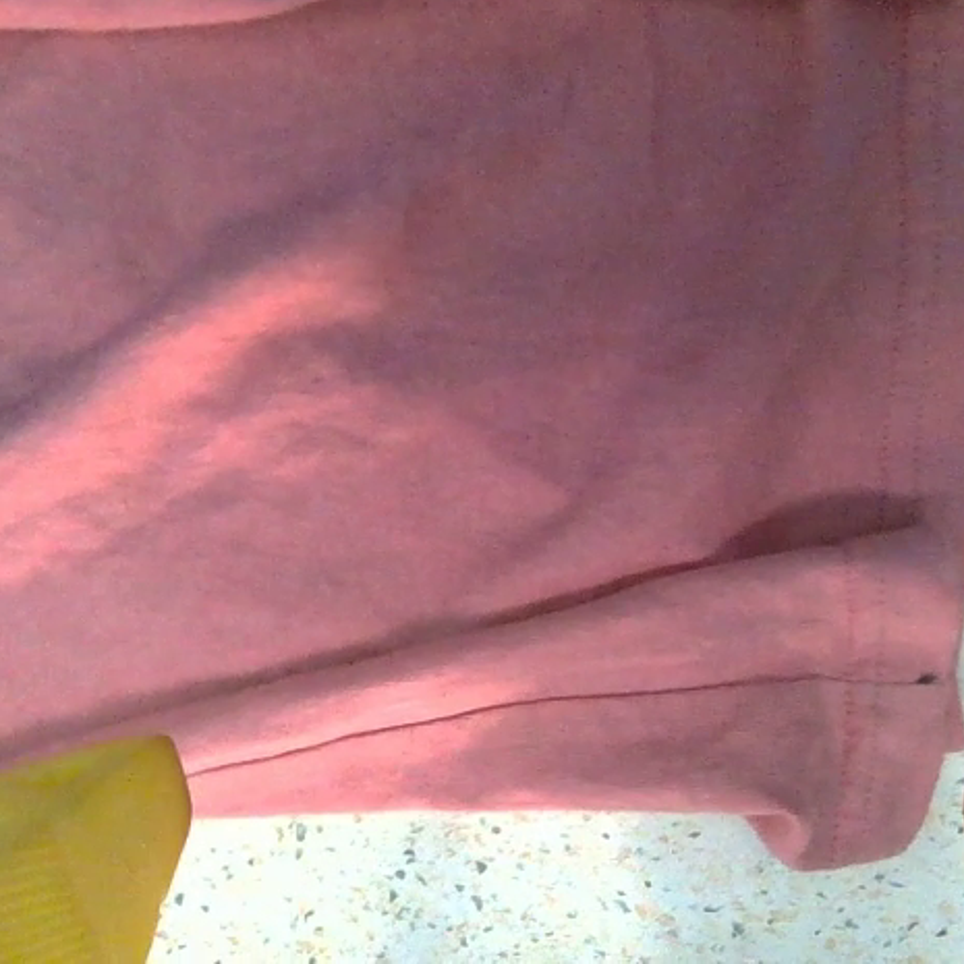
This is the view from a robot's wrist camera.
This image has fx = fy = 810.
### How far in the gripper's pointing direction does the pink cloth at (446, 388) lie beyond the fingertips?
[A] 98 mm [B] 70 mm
A

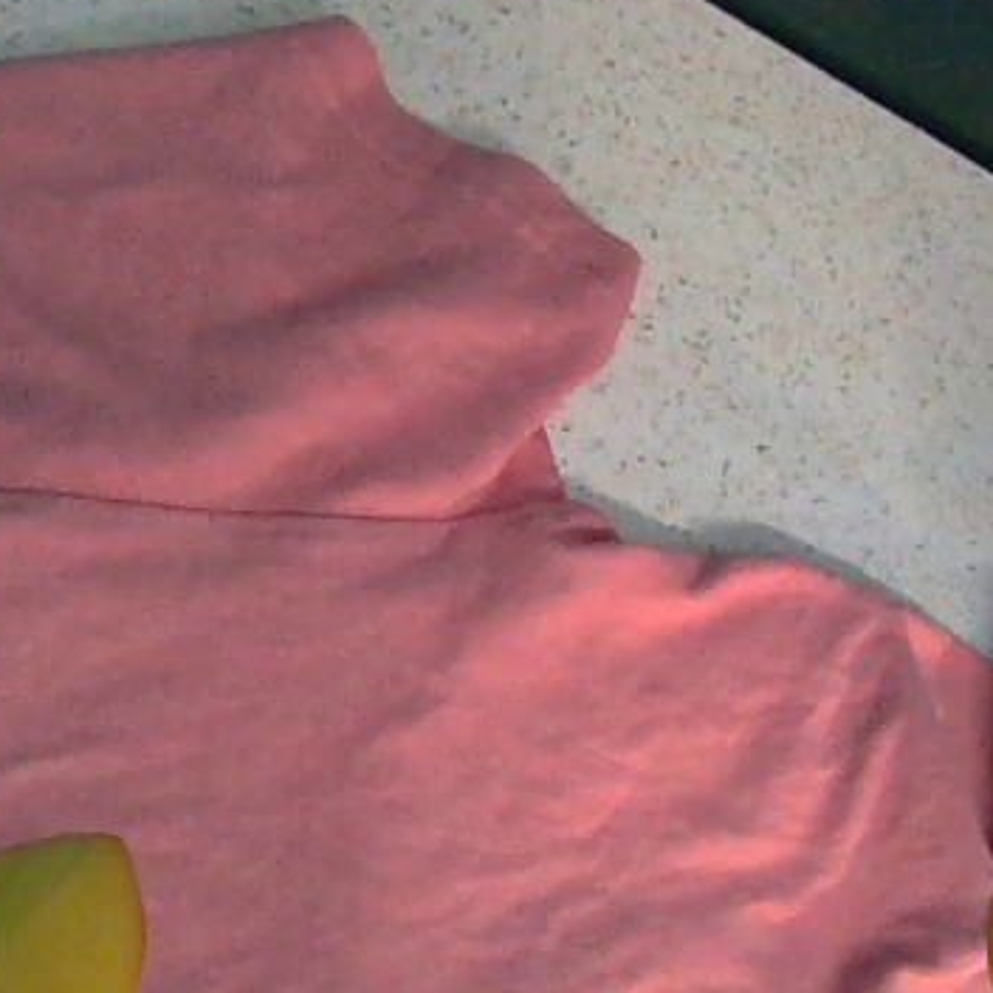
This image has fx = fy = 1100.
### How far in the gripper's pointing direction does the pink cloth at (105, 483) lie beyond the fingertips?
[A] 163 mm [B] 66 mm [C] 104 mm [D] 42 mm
A

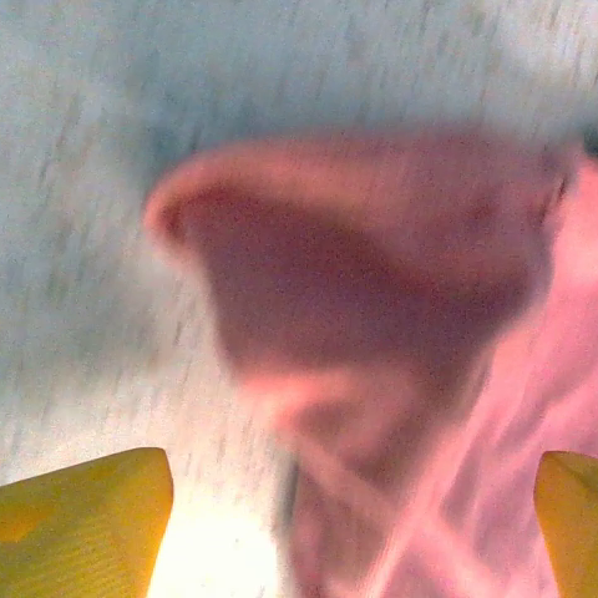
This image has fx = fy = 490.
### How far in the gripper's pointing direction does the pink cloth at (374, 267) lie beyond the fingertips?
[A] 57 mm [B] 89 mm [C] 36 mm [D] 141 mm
C

